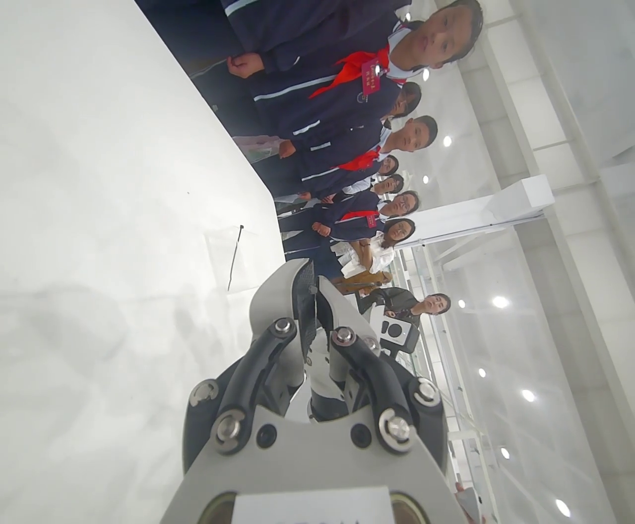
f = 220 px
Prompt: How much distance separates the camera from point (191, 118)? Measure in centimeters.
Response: 34.1

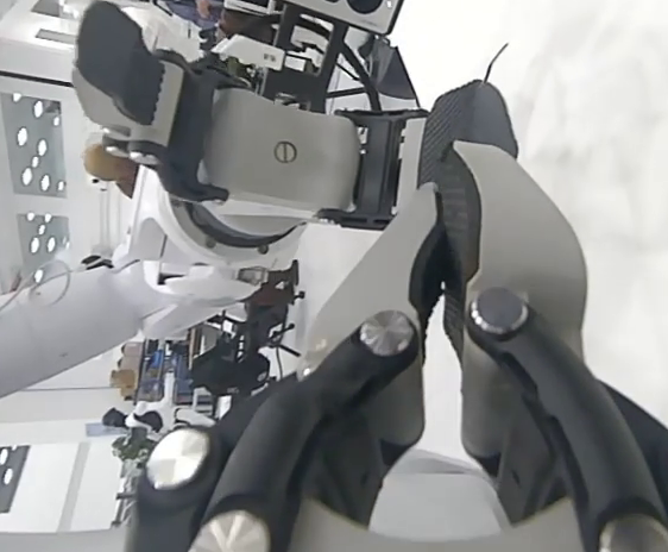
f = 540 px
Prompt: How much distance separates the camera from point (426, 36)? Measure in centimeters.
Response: 47.8

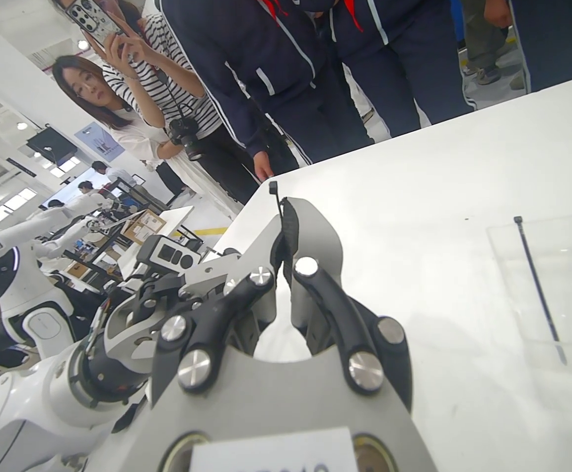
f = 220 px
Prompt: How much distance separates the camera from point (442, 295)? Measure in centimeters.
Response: 20.8

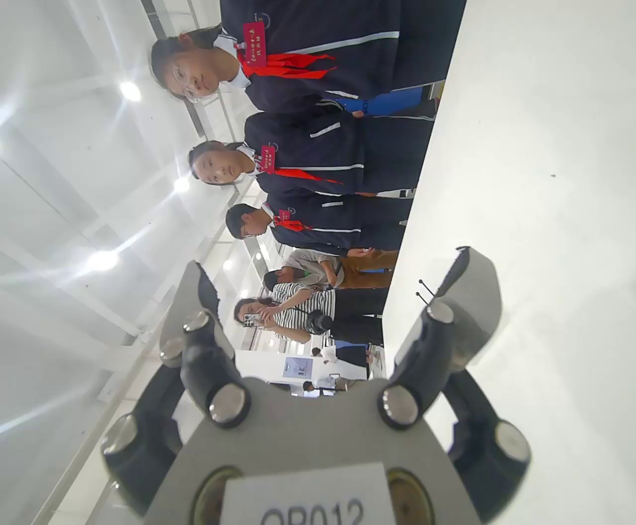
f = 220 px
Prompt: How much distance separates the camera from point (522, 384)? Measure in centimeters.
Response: 20.7

